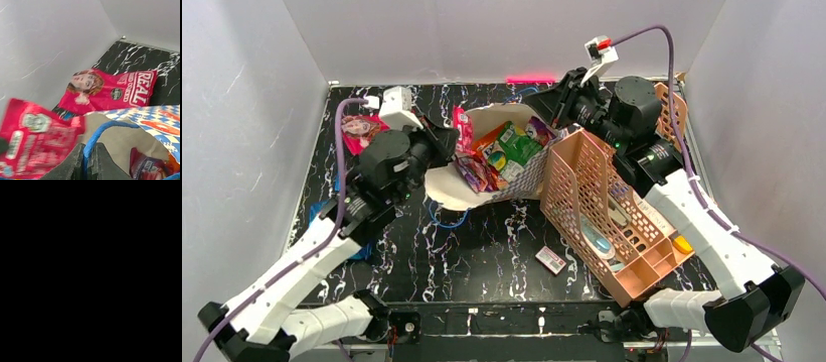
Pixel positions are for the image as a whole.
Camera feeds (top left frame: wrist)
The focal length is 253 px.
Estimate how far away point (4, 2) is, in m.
0.67
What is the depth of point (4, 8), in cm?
67.2
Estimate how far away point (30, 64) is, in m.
0.78
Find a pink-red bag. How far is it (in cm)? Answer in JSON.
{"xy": [108, 91], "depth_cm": 65.7}
